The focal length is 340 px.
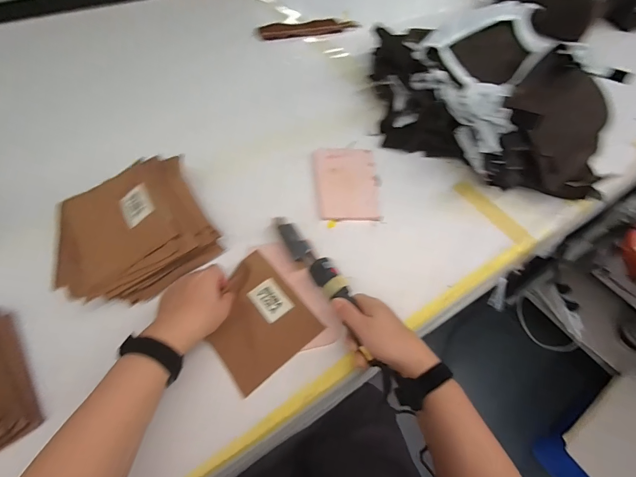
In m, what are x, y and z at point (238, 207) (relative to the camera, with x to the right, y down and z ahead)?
(-0.165, -0.063, 0.695)

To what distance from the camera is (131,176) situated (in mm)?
534

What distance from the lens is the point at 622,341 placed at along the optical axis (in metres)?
1.14

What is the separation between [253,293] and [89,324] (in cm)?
23.1

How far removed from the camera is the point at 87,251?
48.3cm

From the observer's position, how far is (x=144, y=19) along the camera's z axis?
42.76 inches

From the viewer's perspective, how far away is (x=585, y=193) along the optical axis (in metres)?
0.63

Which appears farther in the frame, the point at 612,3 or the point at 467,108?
the point at 612,3

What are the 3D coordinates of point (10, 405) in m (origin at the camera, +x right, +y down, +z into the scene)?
(-0.346, 0.188, 0.380)

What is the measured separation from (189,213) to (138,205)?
0.07 m

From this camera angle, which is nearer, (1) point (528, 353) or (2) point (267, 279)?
(2) point (267, 279)

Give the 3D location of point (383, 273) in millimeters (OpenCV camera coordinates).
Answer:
(106, 57, 547)

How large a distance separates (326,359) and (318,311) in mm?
67

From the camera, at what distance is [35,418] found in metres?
0.39

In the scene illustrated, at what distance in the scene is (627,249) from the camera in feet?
2.34

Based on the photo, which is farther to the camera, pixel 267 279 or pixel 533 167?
pixel 533 167

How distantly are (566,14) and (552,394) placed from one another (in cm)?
125.2

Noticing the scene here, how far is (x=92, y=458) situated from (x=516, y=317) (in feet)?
4.49

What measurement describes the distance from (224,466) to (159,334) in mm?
178

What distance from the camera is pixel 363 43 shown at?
3.261 ft

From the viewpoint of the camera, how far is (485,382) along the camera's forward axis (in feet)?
4.43

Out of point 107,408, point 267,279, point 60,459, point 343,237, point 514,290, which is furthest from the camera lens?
point 514,290

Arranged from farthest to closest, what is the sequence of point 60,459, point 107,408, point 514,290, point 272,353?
point 514,290
point 272,353
point 107,408
point 60,459
